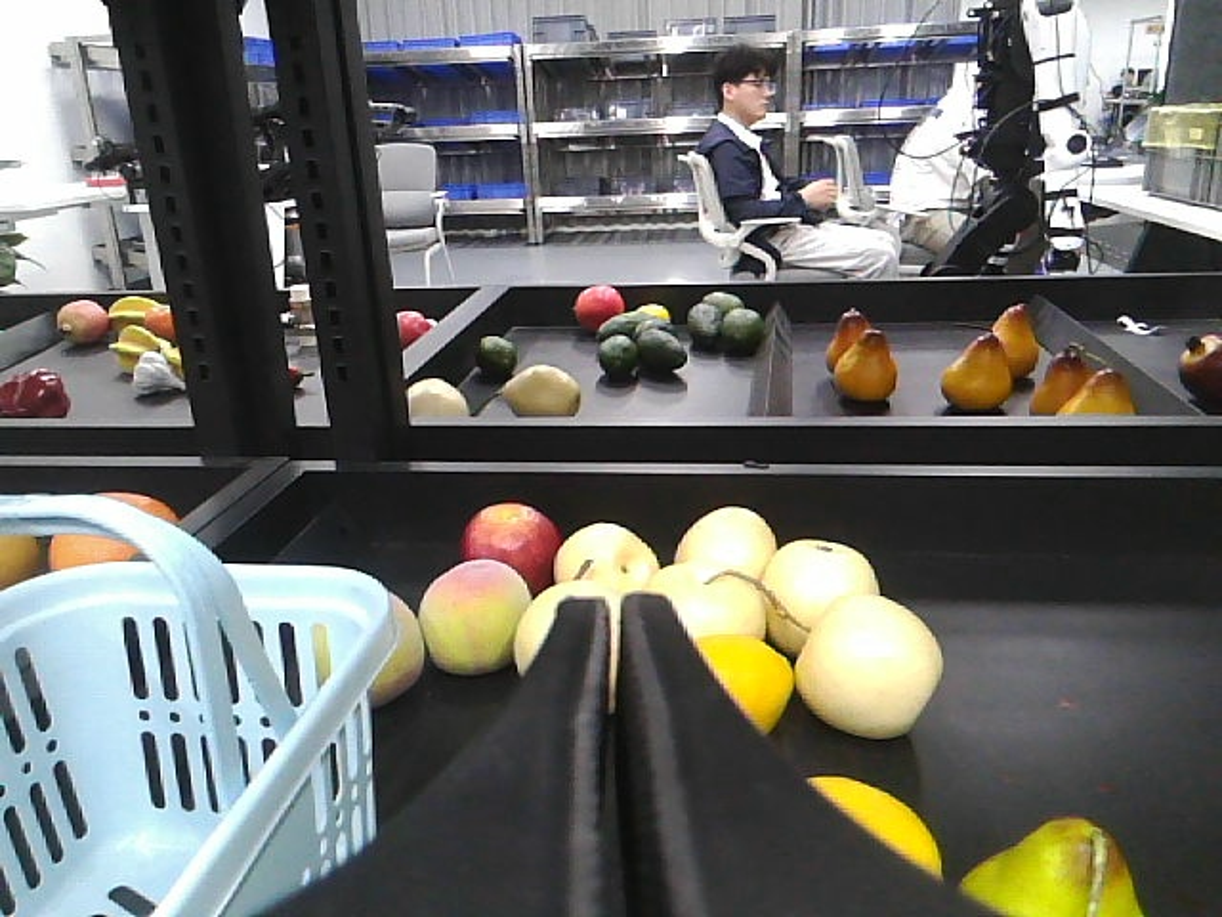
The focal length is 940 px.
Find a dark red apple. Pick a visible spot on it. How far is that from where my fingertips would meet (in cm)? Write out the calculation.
Where the fingertips would meet: pixel (610, 667), depth ≈ 12.0 cm
Dark red apple: pixel (600, 304), depth ≈ 149.1 cm
Ahead = object depth − fingertip depth = 149.1 − 12.0 = 137.1 cm
Right of the fingertips ≈ -1.5 cm
Down from the fingertips ≈ -23.1 cm
Straight-line distance = √(ahead² + right² + down²) = √(137.1² + (-1.5)² + (-23.1)²) = 139.0 cm
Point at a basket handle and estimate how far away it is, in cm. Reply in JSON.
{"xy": [210, 600], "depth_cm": 29.3}
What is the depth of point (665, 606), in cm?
11.3
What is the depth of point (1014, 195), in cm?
228.7
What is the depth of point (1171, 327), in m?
1.409
